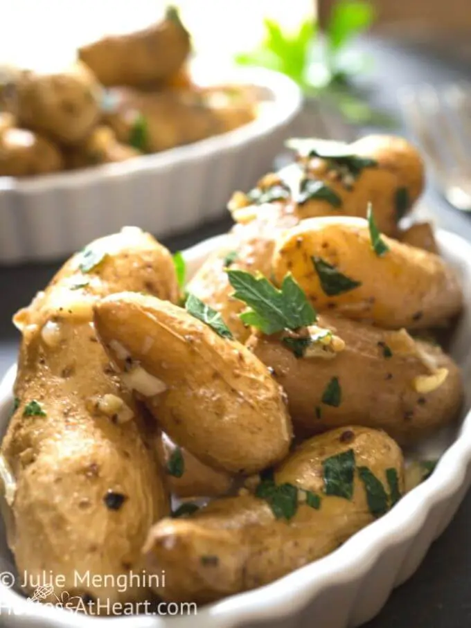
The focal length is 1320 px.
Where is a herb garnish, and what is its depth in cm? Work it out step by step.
Location: (271, 302)
Opposite edges: (229, 281), (314, 322)
Size in pixels = √((314 - 229)² + (322 - 281)²) = 94 px
True size ≈ 2.4 cm
Depth = focal length · true size / size in pixels = 1320 · 2.4 / 94 = 33.7 cm
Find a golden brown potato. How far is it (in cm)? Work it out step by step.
Location: (267, 539)
Opposite edges: (159, 590), (400, 453)
Size in pixels = √((400 - 159)² + (590 - 453)²) = 277 px
True size ≈ 6.2 cm
Depth = focal length · true size / size in pixels = 1320 · 6.2 / 277 = 29.5 cm
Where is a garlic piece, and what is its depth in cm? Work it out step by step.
Location: (143, 382)
Opposite edges: (122, 374), (164, 390)
Size in pixels = √((164 - 122)² + (390 - 374)²) = 45 px
True size ≈ 1.0 cm
Depth = focal length · true size / size in pixels = 1320 · 1.0 / 45 = 29.3 cm
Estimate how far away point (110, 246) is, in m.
0.359
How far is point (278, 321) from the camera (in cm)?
33.5
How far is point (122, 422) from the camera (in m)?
0.312
